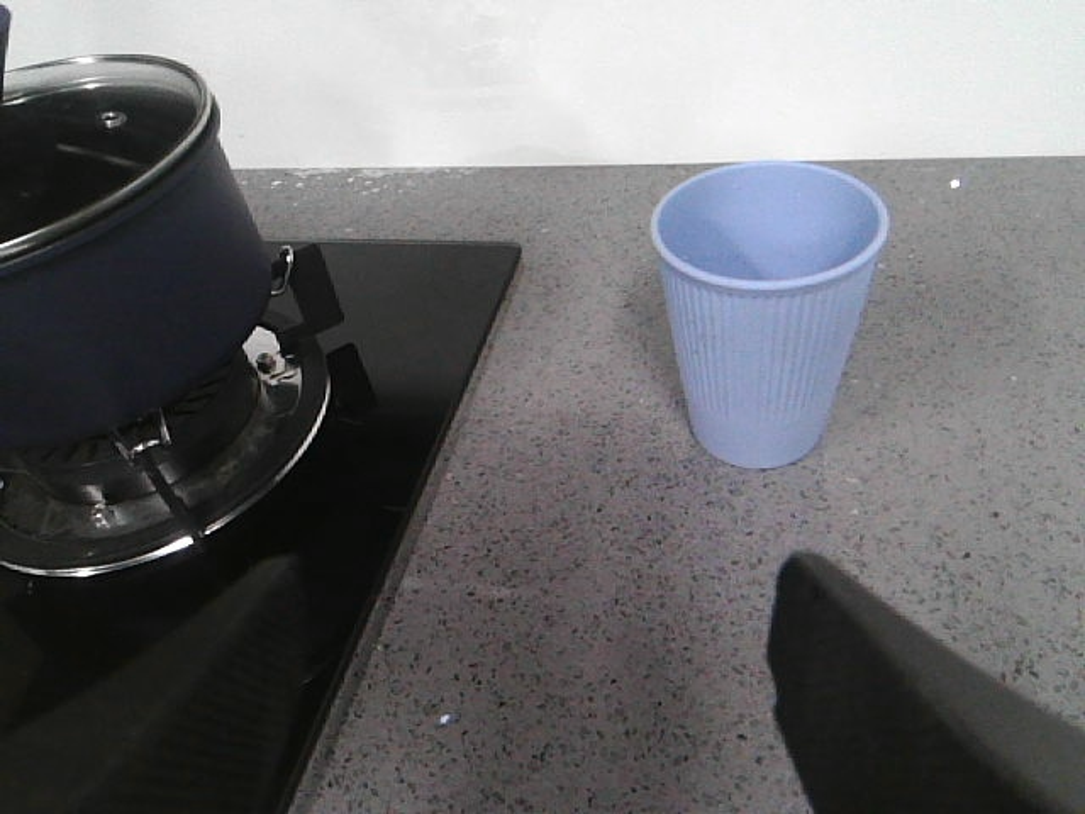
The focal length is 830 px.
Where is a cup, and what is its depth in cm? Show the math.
Location: (767, 245)
Opposite edges: (700, 442), (790, 163)
Span in the image = sqrt((790 - 700)**2 + (442 - 163)**2) = 293 px
Real span ~ 11.9 cm
Depth = focal length * real span / span in the image = 830 * 11.9 / 293 = 33.7 cm
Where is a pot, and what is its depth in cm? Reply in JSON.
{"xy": [138, 272], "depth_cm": 29.8}
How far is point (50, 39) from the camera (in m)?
0.578
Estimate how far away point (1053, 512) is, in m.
0.322
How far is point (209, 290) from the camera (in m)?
0.329
